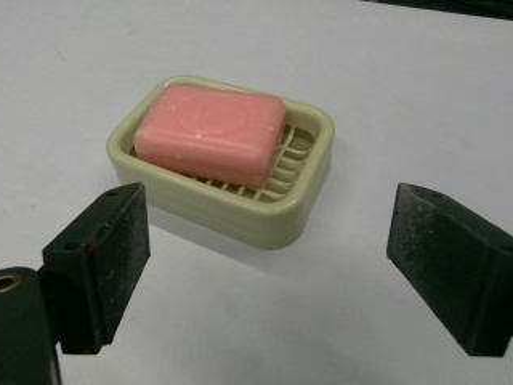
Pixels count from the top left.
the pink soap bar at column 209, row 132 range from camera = 186 mm.
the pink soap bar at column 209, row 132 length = 76 mm.
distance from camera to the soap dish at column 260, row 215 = 171 mm.
